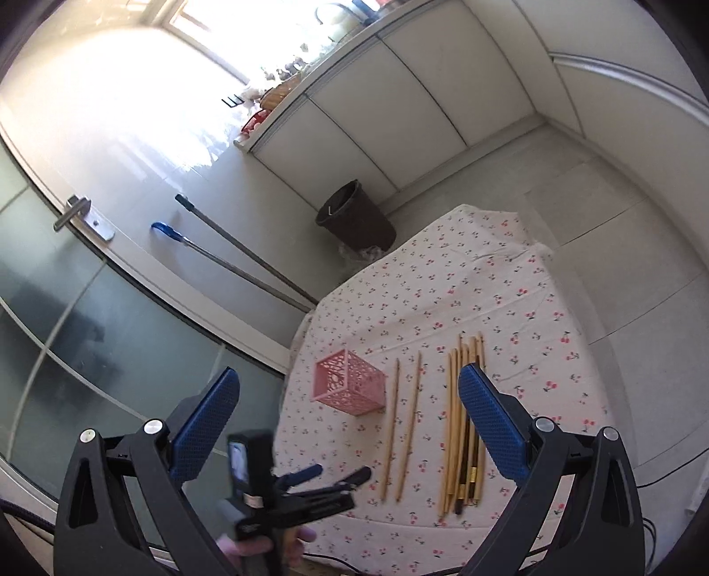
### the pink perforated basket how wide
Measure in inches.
Approximately 4.9 in

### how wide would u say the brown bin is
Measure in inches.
Approximately 8.6 in

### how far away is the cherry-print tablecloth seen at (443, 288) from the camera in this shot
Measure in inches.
Approximately 18.3 in

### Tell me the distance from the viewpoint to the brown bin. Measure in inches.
Approximately 42.2 in

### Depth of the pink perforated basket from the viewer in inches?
Approximately 14.4 in

